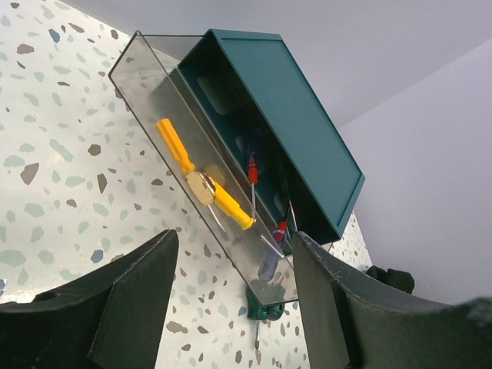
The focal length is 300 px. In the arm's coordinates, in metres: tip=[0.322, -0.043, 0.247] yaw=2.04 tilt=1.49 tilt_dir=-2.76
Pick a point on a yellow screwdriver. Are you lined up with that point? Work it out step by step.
Yellow screwdriver: pixel (207, 191)
Going straight down, the gripper lands at: (71, 314)
Error right in the image: about 0.059 m
Error up in the image: about 0.109 m
Image right, in the arm's axes = (cos(yaw), sin(yaw)) = (cos(2.04), sin(2.04)) = (-0.452, 0.892)
Image up, in the arm's axes = (-sin(yaw), cos(yaw)) = (-0.892, -0.452)
Move = error right * image right + error up * image up = 0.059 * (-0.452, 0.892) + 0.109 * (-0.892, -0.452) = (-0.124, 0.003) m
Goal = tip + move = (0.322, -0.043) + (-0.124, 0.003) = (0.198, -0.040) m
Length of the move = sqrt((-0.124)^2 + 0.003^2) = 0.124 m
Lined up (within 0.02 m)? 0.124 >= 0.02, so no
